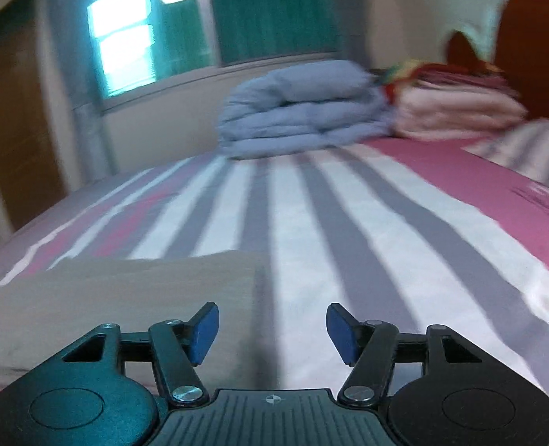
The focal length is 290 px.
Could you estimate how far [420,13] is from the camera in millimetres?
1201

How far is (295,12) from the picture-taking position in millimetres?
1472

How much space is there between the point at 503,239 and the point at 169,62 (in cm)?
188.0

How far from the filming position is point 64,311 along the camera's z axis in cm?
25.4

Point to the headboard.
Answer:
[540,47]

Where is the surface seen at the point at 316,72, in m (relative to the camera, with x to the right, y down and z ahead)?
(0.124, -0.450, 0.775)

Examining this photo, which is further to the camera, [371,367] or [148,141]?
[148,141]

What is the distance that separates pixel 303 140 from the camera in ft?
2.663

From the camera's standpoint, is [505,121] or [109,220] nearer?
[109,220]

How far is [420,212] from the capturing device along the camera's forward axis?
1.117 ft

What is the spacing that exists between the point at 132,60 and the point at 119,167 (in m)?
0.716

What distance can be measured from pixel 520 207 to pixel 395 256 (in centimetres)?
24.5

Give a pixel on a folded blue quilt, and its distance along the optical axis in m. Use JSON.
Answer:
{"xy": [305, 113], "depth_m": 0.818}

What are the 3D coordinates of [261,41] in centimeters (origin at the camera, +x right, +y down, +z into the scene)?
(-7.5, -111.7, 152.9)

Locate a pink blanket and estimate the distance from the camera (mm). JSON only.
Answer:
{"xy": [458, 113], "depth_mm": 736}

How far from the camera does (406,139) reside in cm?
77.7

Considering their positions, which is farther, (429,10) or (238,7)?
(238,7)

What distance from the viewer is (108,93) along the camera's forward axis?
154.1 cm

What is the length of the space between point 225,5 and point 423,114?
4.737ft

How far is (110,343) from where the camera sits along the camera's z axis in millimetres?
69
